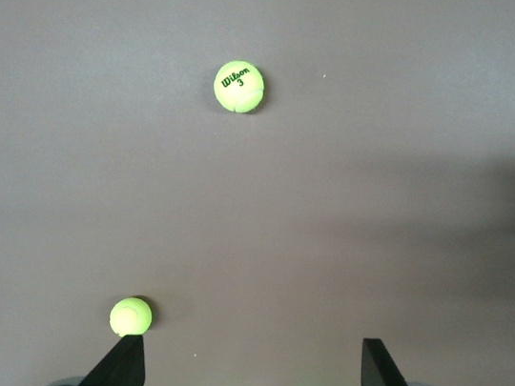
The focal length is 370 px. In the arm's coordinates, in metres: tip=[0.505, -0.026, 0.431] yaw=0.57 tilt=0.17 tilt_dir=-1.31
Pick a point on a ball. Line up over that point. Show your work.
Ball: at (238, 81)
Where the gripper would land: (284, 191)
Offset right in the picture ≈ -0.055 m
Offset up in the picture ≈ 0.160 m
Picture right, in the arm's axes = (cos(yaw), sin(yaw)) = (cos(0.57), sin(0.57)) = (0.842, 0.540)
Picture up, in the arm's axes = (-sin(yaw), cos(yaw)) = (-0.540, 0.842)
Move = offset right × picture right + offset up × picture up = -0.055 × (0.842, 0.540) + 0.160 × (-0.540, 0.842) = (-0.133, 0.105) m
Target = tip + move = (0.505, -0.026) + (-0.133, 0.105) = (0.372, 0.079) m
Distance to move = √((-0.133)² + 0.105²) = 0.169 m
Lined up already (within 0.02 m)? 0.169 ≥ 0.02, so no
